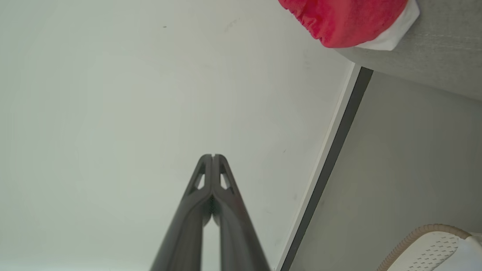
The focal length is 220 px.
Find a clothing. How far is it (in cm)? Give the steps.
Pixel: (339, 6)
Endpoints: (289, 10), (419, 10)
Apparent size = 419 - 289 = 130 px
Physical size ~ 11.7 cm
Distance from the camera = focal length * physical size / apparent size = 220 * 11.7 / 130 = 19.8 cm
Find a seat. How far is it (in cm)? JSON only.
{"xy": [450, 50], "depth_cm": 15.6}
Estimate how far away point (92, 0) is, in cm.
50.1
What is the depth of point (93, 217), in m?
0.811
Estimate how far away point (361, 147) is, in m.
0.654
